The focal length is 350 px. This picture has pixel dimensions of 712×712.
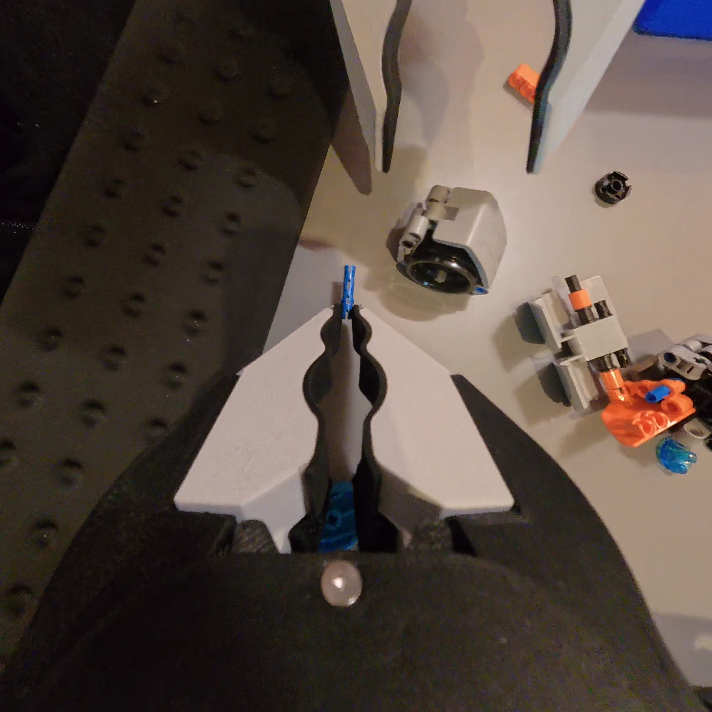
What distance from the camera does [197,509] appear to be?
63 millimetres

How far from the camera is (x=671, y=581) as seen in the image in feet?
0.562

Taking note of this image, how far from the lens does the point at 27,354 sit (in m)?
0.126

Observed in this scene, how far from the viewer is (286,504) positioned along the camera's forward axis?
0.228ft

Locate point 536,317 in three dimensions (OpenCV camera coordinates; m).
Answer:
(0.084, -0.018, 0.165)

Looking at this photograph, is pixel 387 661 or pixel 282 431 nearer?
pixel 387 661

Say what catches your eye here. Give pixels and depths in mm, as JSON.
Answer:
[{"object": "small orange brick", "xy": [523, 81], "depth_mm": 179}, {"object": "small blue pin", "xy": [348, 286], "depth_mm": 148}, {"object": "block", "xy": [452, 241], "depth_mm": 130}, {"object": "black studded mat", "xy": [132, 241], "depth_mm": 134}]

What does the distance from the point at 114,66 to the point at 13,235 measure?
8.3 cm

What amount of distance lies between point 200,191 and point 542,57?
19.9cm

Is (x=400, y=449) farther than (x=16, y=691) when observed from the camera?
Yes

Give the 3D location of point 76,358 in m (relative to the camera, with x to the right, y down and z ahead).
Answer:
(-0.105, 0.001, 0.128)

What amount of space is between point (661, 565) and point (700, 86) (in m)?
0.259

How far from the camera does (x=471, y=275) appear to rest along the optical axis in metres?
0.140

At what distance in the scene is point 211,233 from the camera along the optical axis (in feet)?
0.456

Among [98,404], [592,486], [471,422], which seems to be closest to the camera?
[471,422]

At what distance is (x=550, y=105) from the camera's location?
10.1 cm

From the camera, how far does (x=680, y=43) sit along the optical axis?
20.1cm

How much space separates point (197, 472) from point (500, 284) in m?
0.159
